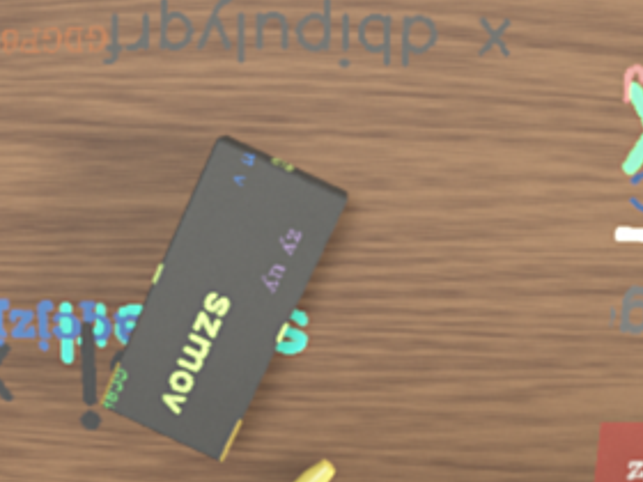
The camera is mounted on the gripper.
Straight-line distance, point (409,44) to the box located at (223,297): nine centimetres.
The box located at (223,297) is at a depth of twenty-nine centimetres.
The z-distance from the camera to point (409,44) is thirty centimetres.
Point (26,14) appears at a camera distance of thirty centimetres.
Relative to the camera, point (370,306) sits at a depth of thirty-one centimetres.
The 3D distance between point (157,42) and point (26,14) comes to four centimetres.
In this image, the depth of point (311,8) is roughly thirty centimetres.
Relative to the camera, point (157,42) sits at a depth of thirty centimetres.
